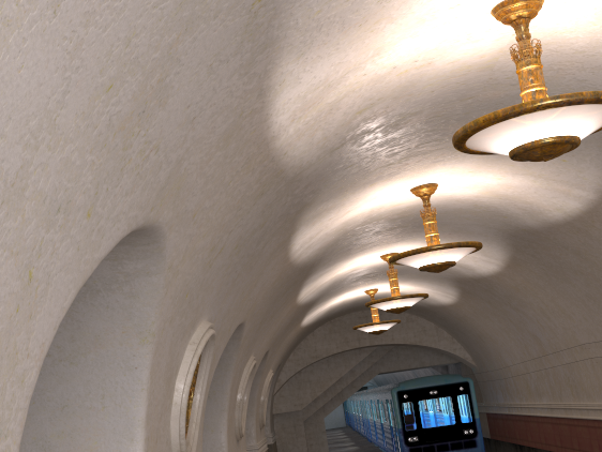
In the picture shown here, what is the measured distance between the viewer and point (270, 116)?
5454 mm

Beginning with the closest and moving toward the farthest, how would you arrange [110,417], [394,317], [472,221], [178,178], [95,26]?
1. [95,26]
2. [178,178]
3. [110,417]
4. [472,221]
5. [394,317]

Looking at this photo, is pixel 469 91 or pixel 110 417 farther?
pixel 469 91

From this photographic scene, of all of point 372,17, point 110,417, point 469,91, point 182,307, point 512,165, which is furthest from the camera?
point 512,165

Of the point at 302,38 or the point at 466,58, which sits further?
the point at 466,58

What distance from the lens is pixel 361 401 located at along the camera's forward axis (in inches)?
1647

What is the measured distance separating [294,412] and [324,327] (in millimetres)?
2888

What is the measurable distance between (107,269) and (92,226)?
5.35ft

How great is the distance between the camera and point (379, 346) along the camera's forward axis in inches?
1030

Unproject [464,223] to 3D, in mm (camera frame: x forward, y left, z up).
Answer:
(12836, -2156, 27)

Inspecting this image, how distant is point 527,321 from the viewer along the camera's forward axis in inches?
674

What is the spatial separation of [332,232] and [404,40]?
5585 millimetres

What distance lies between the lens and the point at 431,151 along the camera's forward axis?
9.02 metres

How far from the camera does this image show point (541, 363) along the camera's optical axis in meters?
17.9

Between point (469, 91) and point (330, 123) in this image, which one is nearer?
point (330, 123)

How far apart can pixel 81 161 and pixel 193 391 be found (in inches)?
196

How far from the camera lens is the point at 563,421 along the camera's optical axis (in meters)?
17.4

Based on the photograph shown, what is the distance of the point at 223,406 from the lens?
468 inches

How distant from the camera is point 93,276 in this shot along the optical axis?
5.39 meters

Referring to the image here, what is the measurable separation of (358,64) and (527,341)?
13.3 meters

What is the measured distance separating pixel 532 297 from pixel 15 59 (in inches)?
548

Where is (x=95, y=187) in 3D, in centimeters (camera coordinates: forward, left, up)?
(359, 78, 15)

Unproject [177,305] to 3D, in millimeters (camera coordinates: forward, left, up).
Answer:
(6236, 820, -528)
